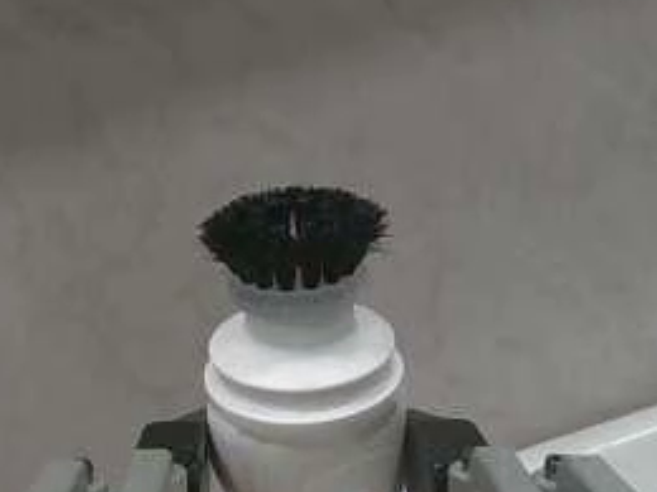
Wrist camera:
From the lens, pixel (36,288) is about 0.498 m away.
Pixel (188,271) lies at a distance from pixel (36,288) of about 0.077 m.
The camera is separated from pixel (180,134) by 0.494 m.
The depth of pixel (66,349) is 0.509 m.
